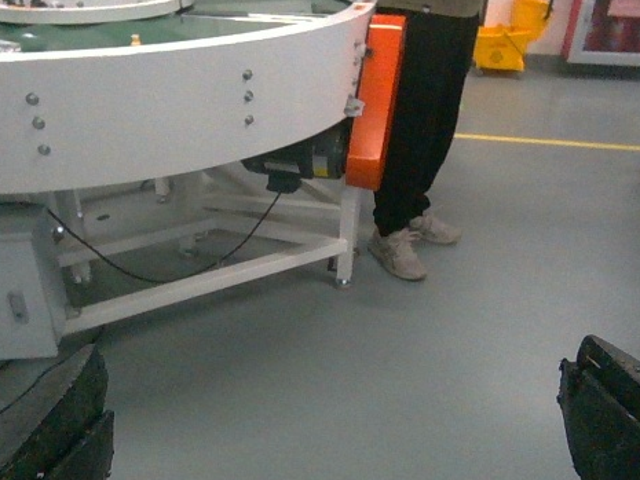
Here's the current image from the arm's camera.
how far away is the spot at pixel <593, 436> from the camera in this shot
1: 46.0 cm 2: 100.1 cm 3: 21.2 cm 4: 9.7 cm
4: 9.7 cm
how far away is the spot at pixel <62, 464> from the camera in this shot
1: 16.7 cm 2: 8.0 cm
2: 8.0 cm
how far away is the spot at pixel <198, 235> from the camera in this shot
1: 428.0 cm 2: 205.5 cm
2: 205.5 cm
